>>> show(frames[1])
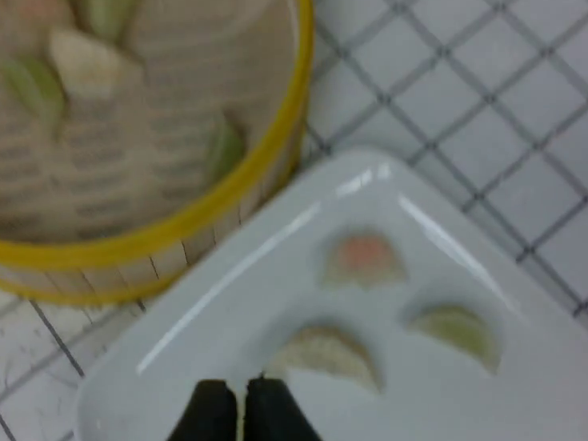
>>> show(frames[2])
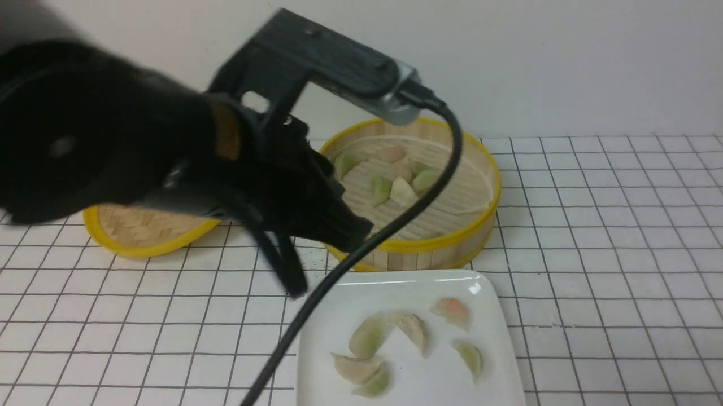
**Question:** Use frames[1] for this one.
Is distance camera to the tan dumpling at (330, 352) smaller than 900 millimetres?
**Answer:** yes

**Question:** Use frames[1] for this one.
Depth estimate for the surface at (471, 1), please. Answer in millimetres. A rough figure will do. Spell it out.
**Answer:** four hundred eighty-seven millimetres

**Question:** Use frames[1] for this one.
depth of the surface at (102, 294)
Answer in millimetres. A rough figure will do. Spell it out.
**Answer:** three hundred seventy-one millimetres

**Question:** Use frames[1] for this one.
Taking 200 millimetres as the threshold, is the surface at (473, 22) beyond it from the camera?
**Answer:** yes

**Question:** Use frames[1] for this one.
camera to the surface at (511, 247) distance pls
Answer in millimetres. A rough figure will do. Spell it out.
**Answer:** four hundred twenty-four millimetres

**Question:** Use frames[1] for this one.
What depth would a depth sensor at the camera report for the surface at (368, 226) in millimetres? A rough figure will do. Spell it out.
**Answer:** four hundred fifteen millimetres

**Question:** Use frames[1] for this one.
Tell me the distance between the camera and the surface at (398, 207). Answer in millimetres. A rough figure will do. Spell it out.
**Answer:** four hundred twenty-four millimetres

